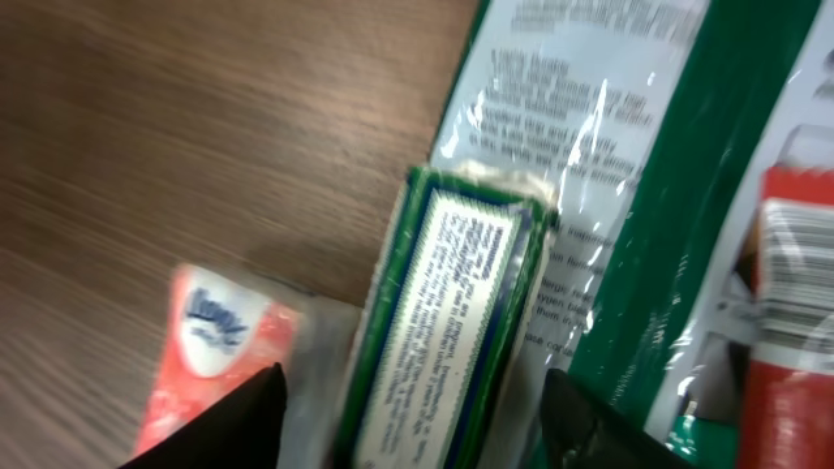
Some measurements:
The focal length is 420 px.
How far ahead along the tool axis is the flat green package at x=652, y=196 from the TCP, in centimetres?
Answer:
2.2 centimetres
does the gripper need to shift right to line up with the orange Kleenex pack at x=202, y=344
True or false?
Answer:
False
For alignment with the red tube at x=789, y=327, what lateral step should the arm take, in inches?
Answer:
2.9 inches to the right
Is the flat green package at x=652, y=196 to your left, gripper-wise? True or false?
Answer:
False
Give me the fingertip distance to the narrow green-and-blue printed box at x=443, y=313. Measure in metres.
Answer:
0.022 metres
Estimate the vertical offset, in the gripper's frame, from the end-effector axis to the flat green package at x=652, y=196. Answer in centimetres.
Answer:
3.8 centimetres up
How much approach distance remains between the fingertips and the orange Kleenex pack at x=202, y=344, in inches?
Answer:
0.7 inches
